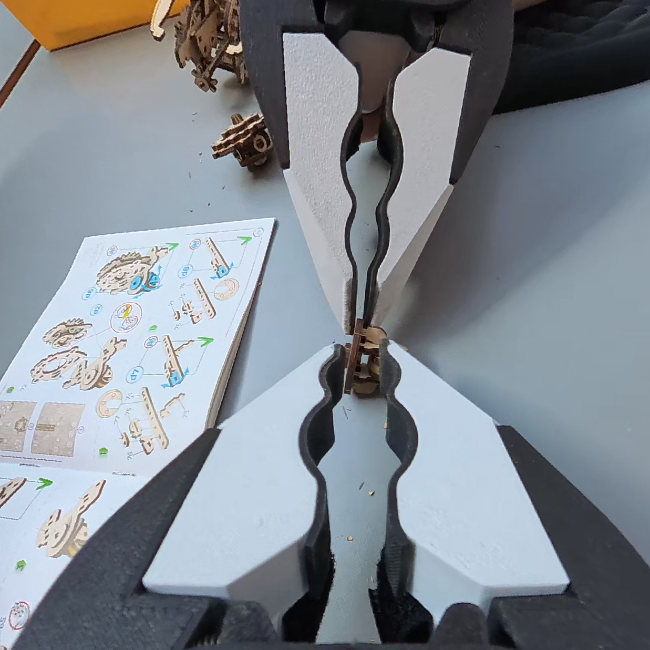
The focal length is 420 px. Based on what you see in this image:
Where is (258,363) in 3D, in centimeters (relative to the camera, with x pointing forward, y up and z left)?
(21.0, -2.1, 3.1)

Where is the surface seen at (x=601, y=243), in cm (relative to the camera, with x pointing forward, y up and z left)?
(18.3, 3.5, -12.3)

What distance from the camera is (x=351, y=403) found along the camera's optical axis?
0.181m

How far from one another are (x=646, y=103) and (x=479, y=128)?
0.130m

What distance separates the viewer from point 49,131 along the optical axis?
0.421m

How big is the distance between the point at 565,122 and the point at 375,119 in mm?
105

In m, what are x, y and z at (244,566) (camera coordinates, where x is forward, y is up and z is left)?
(0.063, -0.038, 0.013)

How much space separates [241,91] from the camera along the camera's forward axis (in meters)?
0.352

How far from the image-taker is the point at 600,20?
23.1cm

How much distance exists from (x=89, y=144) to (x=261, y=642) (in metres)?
0.418

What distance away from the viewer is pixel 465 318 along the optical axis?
185mm

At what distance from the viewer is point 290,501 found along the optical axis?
0.075 metres

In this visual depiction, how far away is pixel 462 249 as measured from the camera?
206mm

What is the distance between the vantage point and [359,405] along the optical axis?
0.588ft

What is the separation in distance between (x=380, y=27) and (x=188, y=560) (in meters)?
0.178

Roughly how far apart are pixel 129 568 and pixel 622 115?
278 mm

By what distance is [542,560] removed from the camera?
0.059 m
